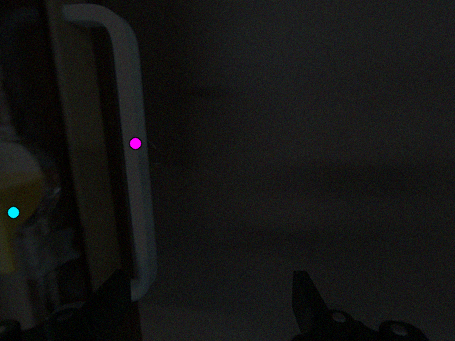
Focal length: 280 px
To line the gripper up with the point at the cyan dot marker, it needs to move 8.9 centimeters to the left.
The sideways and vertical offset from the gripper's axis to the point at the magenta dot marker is 4.0 centimeters to the left and 8.0 centimeters up.
